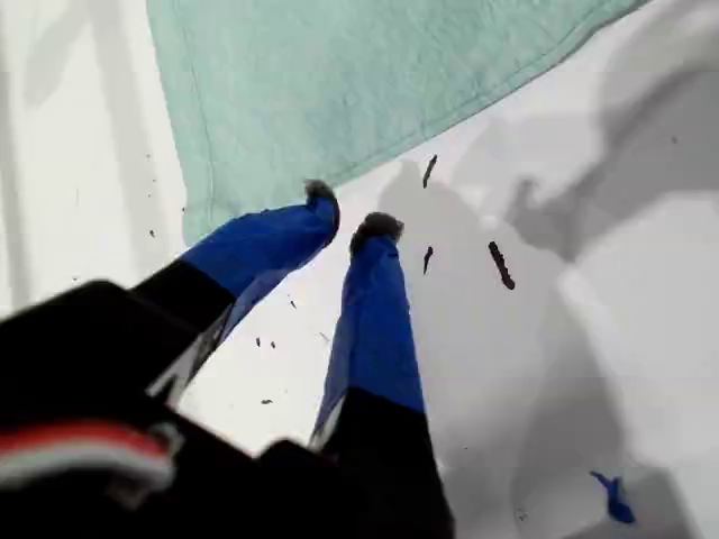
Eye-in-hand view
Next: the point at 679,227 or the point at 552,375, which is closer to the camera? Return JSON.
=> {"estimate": "point at 679,227"}
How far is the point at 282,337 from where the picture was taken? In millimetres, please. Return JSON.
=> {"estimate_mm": 226}
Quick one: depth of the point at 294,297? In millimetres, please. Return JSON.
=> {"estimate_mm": 220}
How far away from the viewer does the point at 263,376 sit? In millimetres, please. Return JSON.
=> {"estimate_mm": 236}
